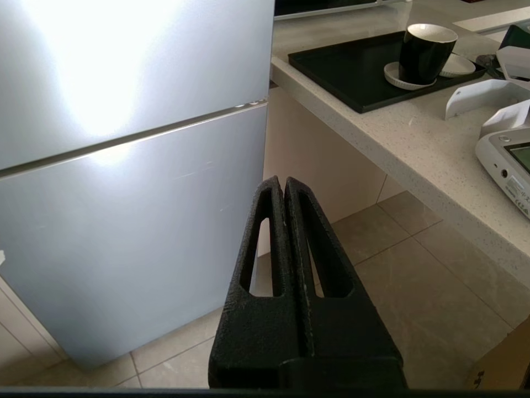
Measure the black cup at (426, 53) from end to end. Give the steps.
Physical size ≈ 11.6 cm
Edges: (420, 84), (433, 25)
Size in the image = √((433 − 420)² + (84 − 25)²) = 60 px
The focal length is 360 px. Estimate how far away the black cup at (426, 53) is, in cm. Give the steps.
Distance from the camera = focal length × physical size / size in the image = 360 × 11.6 / 60 = 69.6 cm
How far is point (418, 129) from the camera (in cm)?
60.2
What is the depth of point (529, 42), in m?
0.696
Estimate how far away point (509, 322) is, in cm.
127.6
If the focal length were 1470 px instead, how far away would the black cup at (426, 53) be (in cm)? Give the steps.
Distance from the camera = focal length × physical size / size in the image = 1470 × 11.6 / 60 = 284.2 cm
